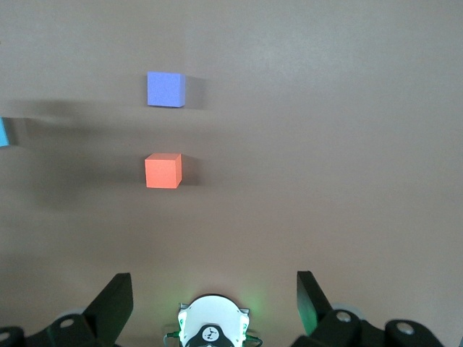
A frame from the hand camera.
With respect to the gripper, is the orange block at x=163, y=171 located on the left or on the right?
Left
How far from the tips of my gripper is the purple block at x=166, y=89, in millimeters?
427 millimeters
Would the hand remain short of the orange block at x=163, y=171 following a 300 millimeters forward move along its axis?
Yep
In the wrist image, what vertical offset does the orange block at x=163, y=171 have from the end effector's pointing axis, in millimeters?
Up 19 millimeters
